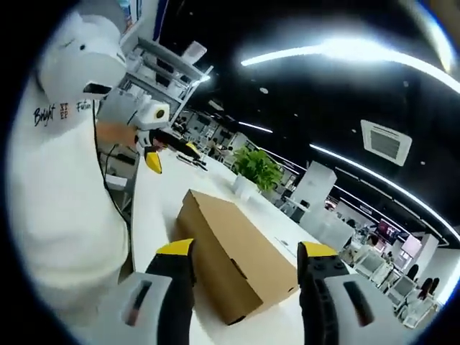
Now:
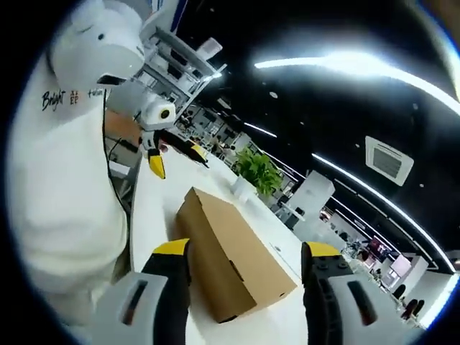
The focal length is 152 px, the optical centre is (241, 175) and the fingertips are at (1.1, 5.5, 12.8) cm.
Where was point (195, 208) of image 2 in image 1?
[193, 210]
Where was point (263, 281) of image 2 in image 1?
[269, 277]
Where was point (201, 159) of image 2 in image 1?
[196, 156]
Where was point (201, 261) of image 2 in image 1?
[203, 262]
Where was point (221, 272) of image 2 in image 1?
[222, 271]
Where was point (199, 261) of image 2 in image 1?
[201, 263]
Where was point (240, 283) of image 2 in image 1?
[243, 282]
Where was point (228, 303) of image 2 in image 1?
[234, 303]
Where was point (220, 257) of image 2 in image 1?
[221, 257]
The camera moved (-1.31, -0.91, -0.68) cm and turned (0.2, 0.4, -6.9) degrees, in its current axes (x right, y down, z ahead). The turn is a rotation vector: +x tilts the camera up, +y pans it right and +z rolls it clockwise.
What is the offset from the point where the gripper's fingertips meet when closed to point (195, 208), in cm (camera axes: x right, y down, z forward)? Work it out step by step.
Same point in image 1: (193, 210)
Lens distortion: small
Corrected for the turn = (193, 210) rotated by (-0.2, -0.4, 6.9) degrees = (188, 205)
Shift in x = 188 - 195 = -7 px, too small to triangulate
Depth ≈ 31.2 cm
Right of the camera ≈ -10.1 cm
Down from the camera ≈ 7.3 cm
From the fingertips = (right, down, depth) - fingertips = (-10.1, 7.3, 31.2) - (1.1, 5.5, 12.8) = (-11.2, 1.8, 18.4) cm
Between the fingers? no
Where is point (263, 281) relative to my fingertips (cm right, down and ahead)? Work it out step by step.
Same point in image 1: (269, 277)
Lens distortion: too large to triangulate
Depth ≈ 19.3 cm
Right of the camera ≈ 3.4 cm
Down from the camera ≈ 16.6 cm
From the fingertips = (right, down, depth) - fingertips = (3.4, 16.6, 19.3) - (1.1, 5.5, 12.8) = (2.3, 11.1, 6.5) cm
Between the fingers? no
